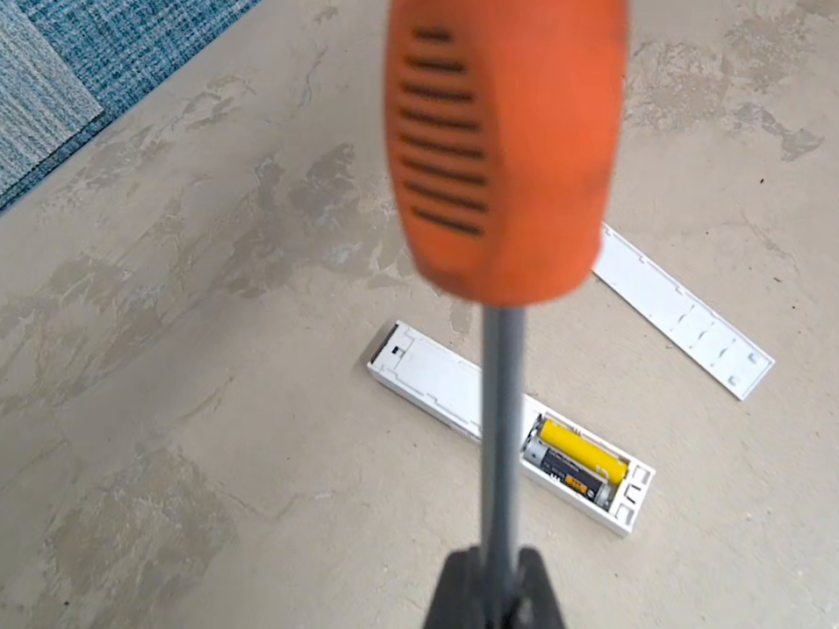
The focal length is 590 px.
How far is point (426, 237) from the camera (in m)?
0.063
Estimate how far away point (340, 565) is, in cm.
28.5
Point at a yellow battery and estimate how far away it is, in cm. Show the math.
Location: (555, 433)
Opposite edges: (543, 423), (622, 478)
Apparent size = √((622 − 543)² + (478 − 423)²) = 96 px
True size ≈ 4.3 cm
Distance from the camera = focal length × true size ÷ apparent size = 590 × 4.3 ÷ 96 = 26.4 cm
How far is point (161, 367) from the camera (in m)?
0.350
